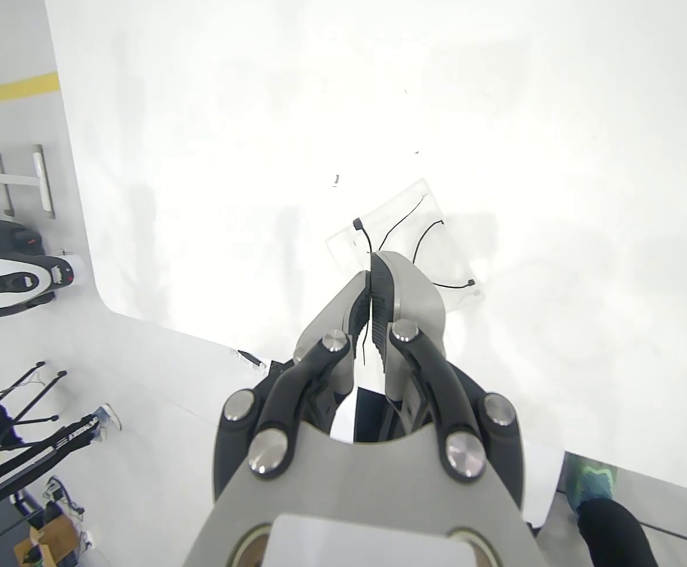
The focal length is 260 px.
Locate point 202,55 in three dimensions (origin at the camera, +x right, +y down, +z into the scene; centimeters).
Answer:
(-15.0, -24.7, 28.2)

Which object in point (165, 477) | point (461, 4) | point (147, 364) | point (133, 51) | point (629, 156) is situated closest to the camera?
point (629, 156)

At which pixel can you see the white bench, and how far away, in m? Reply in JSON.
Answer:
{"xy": [265, 97], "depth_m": 0.256}

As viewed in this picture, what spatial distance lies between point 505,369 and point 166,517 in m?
3.03

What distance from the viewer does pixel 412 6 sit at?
177 millimetres

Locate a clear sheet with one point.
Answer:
(458, 255)

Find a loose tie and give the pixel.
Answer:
(471, 283)

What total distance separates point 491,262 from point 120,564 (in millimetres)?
4599

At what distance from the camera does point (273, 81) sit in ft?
0.81

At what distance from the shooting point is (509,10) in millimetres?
151

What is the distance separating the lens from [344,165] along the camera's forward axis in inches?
9.15

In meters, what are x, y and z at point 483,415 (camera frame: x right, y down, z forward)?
(0.037, 0.035, 0.067)

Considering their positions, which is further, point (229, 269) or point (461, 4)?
point (229, 269)

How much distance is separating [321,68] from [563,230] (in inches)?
9.46

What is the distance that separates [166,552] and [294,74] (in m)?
3.48

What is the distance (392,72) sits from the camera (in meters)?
0.20

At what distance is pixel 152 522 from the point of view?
2.38 meters

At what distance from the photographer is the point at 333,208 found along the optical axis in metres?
0.25

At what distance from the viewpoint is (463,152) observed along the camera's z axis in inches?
7.22

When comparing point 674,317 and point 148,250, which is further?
point 148,250

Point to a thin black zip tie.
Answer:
[357,222]
